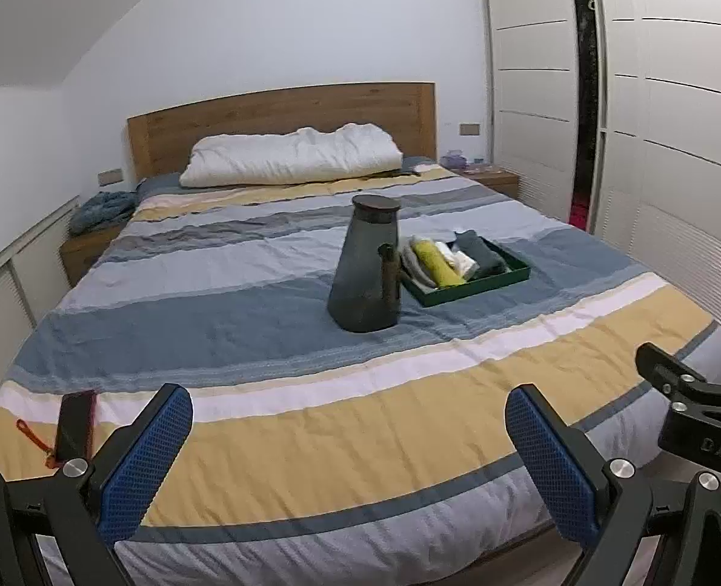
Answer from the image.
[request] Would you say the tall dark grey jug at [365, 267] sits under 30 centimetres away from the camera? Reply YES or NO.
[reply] NO
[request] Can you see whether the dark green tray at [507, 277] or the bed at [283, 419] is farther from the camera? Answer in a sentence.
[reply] I think the dark green tray.
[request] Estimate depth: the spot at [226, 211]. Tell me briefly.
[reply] 112.5 centimetres, roughly.
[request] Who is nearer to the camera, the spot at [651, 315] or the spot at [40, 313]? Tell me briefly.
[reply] Looks like the spot at [651, 315].
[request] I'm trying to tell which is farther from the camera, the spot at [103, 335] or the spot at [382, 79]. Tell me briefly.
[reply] The spot at [382, 79], by depth.
